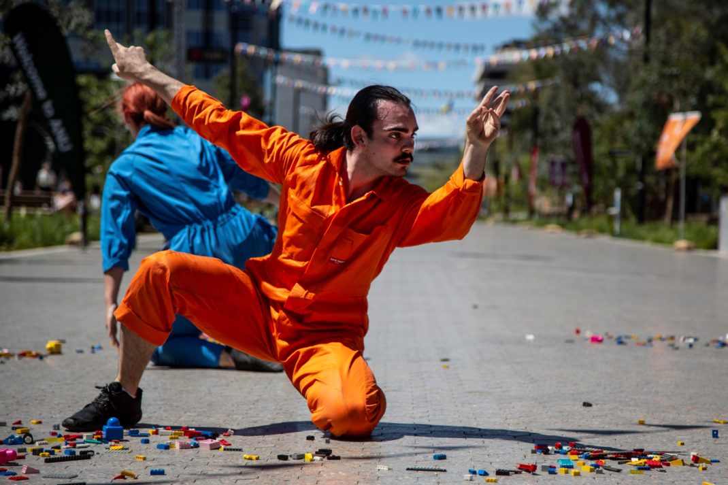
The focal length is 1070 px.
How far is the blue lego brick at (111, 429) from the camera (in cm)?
444.5
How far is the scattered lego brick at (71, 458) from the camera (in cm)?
403.9
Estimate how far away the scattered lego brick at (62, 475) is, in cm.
378.7
